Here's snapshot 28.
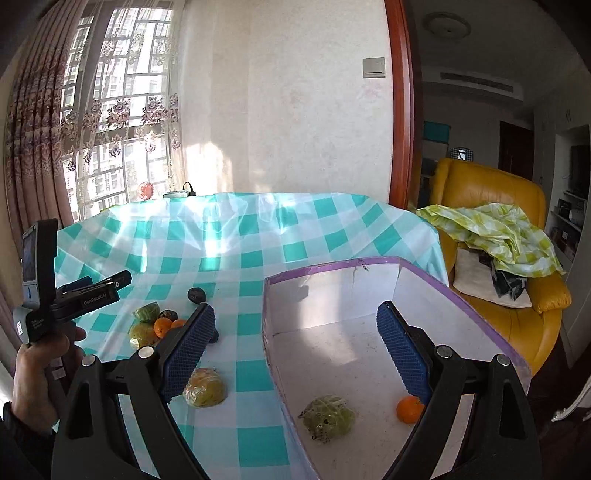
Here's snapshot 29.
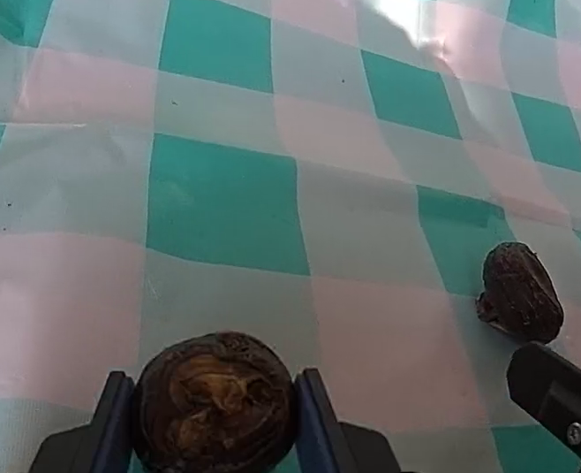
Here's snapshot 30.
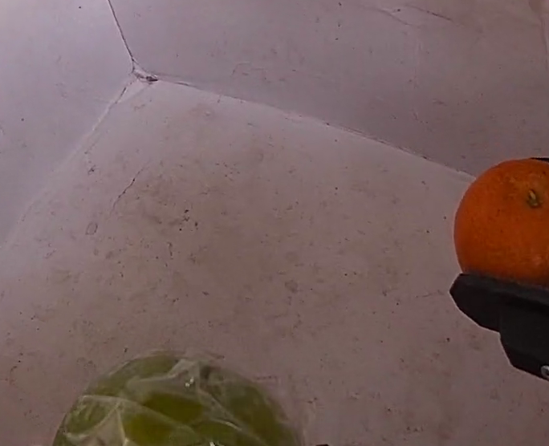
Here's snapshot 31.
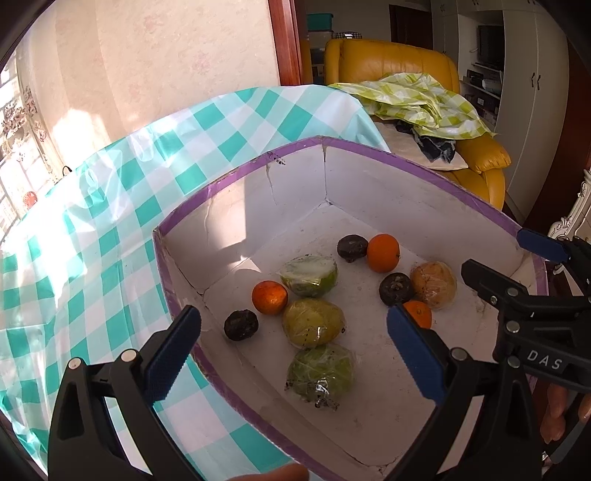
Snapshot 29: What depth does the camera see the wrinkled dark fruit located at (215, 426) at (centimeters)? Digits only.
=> 10.2
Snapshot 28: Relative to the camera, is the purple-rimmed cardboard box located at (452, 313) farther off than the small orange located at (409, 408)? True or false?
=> true
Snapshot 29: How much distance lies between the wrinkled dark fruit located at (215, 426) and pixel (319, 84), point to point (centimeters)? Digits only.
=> 20.9
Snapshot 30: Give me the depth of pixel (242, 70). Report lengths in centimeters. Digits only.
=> 24.7
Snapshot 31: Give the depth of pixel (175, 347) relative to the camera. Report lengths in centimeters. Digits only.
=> 7.7
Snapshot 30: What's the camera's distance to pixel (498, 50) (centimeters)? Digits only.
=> 17.6
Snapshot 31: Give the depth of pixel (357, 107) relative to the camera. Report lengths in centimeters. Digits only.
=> 27.3
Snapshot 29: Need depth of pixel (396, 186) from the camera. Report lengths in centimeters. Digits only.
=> 23.9
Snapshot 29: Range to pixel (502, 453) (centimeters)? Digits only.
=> 16.0
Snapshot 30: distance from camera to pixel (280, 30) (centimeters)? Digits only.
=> 21.9
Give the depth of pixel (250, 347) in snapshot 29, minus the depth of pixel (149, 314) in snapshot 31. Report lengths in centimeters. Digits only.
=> -13.6
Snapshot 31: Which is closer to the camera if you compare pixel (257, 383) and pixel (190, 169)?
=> pixel (257, 383)
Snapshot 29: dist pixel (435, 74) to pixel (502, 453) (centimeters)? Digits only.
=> 23.5
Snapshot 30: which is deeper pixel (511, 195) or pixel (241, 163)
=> pixel (241, 163)
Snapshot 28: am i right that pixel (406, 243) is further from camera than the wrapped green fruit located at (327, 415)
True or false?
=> true
